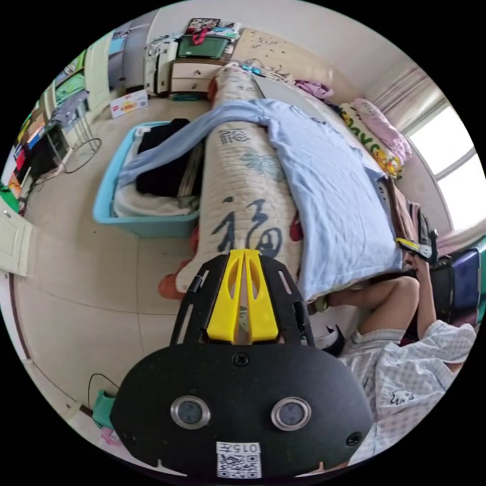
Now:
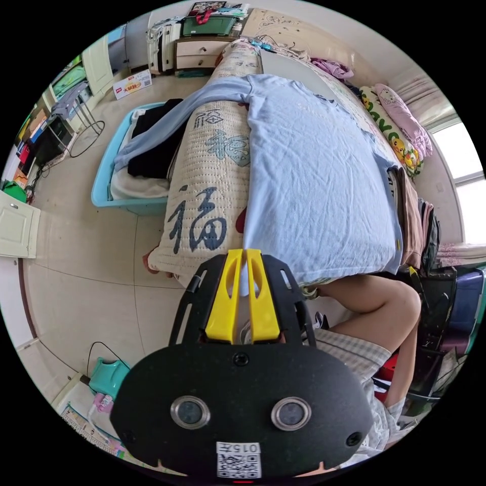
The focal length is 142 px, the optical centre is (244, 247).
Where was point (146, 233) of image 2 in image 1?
[149, 257]
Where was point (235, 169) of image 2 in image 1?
[274, 184]
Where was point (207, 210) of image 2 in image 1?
[261, 221]
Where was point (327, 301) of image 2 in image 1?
[338, 310]
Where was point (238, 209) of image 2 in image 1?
[288, 220]
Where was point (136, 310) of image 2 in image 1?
[141, 340]
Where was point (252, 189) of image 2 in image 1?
[299, 202]
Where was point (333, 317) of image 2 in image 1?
[343, 325]
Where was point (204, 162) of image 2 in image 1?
[246, 175]
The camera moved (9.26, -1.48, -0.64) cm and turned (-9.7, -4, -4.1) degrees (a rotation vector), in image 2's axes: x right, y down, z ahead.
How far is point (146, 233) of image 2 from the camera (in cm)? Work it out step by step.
Match in image 1: (149, 257)
Lens distortion: too large to triangulate
Depth ≈ 60.3 cm
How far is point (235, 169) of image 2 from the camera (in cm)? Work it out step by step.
Match in image 1: (274, 184)
Lens distortion: too large to triangulate
Depth ≈ 21.2 cm
